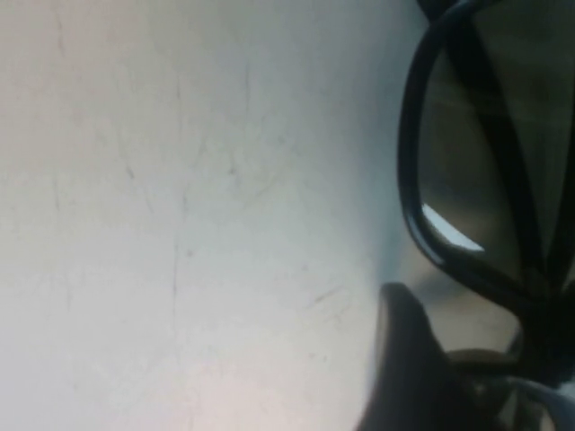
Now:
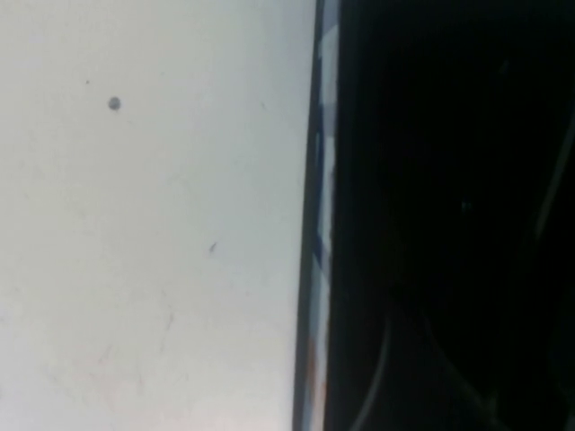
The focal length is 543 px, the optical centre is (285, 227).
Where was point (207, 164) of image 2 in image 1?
out of view
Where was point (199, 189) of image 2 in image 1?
out of view
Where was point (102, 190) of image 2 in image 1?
out of view
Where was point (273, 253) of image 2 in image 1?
out of view
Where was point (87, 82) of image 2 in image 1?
out of view
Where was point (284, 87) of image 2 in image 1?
out of view
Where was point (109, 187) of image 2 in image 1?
out of view
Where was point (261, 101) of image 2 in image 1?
out of view
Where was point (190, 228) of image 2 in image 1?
out of view
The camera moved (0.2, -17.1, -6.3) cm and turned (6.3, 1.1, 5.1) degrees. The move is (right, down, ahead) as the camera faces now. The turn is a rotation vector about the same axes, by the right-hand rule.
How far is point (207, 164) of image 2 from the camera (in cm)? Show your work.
In image 1: out of view, so can't triangulate
Depth: about 14.9 cm
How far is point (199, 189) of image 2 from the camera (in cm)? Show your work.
In image 1: out of view, so can't triangulate
Depth: about 15.0 cm
